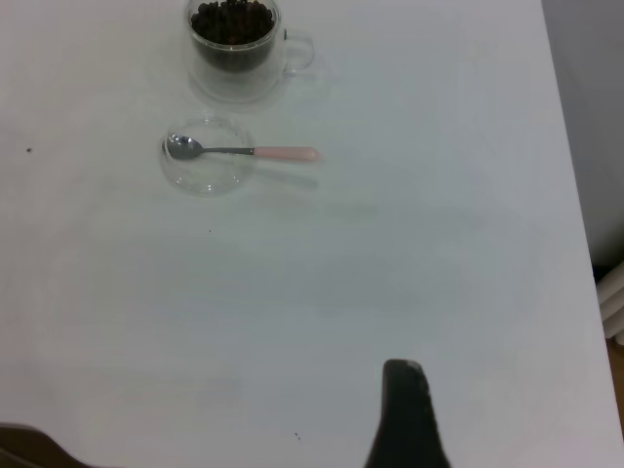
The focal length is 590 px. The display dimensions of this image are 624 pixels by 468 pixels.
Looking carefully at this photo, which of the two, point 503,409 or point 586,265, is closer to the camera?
point 503,409

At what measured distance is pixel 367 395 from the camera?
0.456m

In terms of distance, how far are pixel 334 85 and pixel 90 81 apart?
9.37 inches

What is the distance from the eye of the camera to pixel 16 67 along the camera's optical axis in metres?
0.576

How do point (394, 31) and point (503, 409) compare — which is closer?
point (503, 409)

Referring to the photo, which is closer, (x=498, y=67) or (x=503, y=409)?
(x=503, y=409)

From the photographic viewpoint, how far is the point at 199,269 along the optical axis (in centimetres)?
49.4

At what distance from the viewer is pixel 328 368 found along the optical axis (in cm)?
46.3

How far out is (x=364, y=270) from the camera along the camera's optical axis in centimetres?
50.5

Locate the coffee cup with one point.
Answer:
(235, 43)

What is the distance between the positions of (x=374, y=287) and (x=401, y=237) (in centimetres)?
5.5

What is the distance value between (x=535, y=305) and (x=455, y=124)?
195 mm

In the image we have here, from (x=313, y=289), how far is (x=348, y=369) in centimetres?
7.2

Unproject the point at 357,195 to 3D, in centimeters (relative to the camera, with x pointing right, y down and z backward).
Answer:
(4.6, -4.0, -54.1)

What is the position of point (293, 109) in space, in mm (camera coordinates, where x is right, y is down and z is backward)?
(-13, -127, -581)

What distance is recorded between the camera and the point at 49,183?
0.521 metres

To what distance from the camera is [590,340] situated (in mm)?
491

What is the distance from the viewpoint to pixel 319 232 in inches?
20.47
